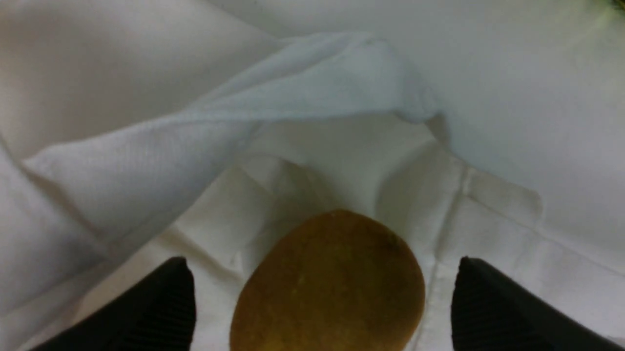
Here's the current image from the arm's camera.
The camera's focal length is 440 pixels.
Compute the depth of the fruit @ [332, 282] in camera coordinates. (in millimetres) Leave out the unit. 142
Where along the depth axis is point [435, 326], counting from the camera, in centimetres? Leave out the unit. 18.6
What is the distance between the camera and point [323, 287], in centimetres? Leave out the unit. 14.2
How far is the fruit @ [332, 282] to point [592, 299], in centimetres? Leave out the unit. 12.2
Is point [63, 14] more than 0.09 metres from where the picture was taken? Yes.
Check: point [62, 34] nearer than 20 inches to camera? Yes.
